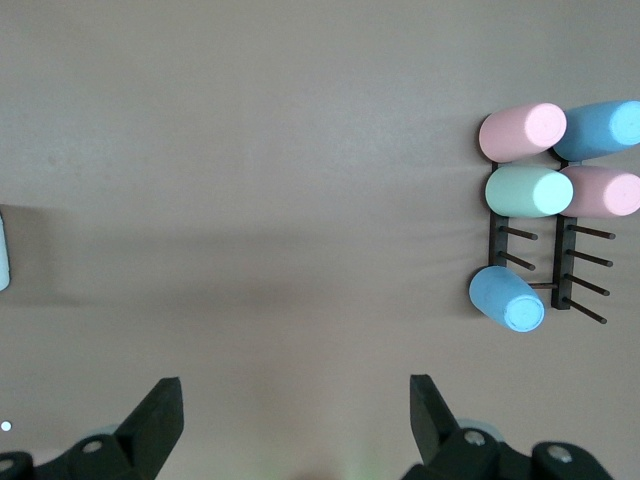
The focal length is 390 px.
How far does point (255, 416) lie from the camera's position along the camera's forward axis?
2.173 ft

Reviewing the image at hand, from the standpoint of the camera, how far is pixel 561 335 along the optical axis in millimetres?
627

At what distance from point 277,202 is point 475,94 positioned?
0.33 metres

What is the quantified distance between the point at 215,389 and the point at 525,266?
0.53 meters

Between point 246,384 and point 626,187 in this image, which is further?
point 246,384

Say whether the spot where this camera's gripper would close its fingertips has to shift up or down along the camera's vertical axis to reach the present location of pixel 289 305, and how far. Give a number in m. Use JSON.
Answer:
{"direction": "down", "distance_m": 0.043}

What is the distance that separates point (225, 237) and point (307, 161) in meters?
0.17

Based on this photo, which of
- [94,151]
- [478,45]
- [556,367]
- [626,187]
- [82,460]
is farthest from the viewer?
[556,367]

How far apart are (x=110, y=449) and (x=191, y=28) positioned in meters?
0.60

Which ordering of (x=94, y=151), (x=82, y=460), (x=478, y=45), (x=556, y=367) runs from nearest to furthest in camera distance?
(x=82, y=460) < (x=478, y=45) < (x=94, y=151) < (x=556, y=367)

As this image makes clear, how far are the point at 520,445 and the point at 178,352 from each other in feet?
1.99

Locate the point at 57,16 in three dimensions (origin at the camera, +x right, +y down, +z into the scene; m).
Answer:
(-0.384, -0.326, 0.556)

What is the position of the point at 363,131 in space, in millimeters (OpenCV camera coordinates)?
(61, -164, 577)

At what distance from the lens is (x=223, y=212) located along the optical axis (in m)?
0.61

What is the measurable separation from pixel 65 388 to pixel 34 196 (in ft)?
1.08

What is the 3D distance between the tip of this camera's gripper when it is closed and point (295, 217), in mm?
452

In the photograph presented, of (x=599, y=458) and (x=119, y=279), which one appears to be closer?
(x=119, y=279)

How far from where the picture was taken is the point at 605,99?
562mm

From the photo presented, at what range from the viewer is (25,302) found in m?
0.63

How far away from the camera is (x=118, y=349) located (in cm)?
64.4

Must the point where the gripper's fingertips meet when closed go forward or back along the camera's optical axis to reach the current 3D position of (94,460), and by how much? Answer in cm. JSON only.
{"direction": "back", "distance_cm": 6.6}

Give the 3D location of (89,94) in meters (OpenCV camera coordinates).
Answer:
(-0.350, -0.221, 0.575)

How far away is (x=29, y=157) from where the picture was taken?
1.947ft

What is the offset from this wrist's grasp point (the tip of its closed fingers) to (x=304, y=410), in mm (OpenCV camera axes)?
(-20, 229, 495)

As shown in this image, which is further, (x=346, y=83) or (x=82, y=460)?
(x=346, y=83)

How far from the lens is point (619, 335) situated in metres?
0.63

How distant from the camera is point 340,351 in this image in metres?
0.64
